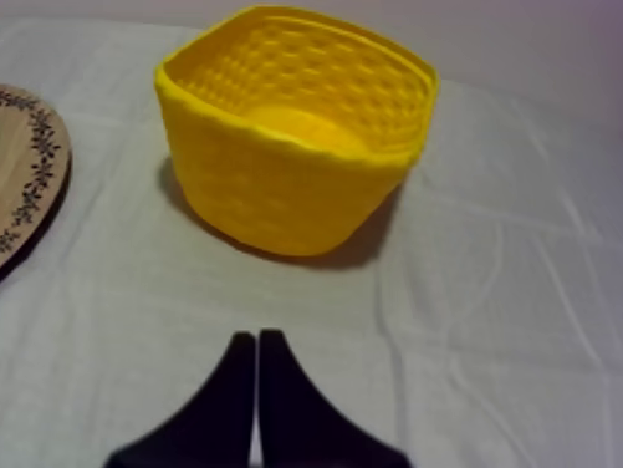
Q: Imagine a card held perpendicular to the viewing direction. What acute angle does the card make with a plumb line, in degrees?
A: 45 degrees
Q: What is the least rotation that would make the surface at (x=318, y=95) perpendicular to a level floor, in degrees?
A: 11 degrees
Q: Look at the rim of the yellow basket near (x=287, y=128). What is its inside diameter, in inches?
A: 8.5 inches
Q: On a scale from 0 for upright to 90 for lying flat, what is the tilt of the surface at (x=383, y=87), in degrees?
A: 8 degrees
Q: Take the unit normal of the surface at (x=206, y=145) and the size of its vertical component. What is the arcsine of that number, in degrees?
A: 7 degrees
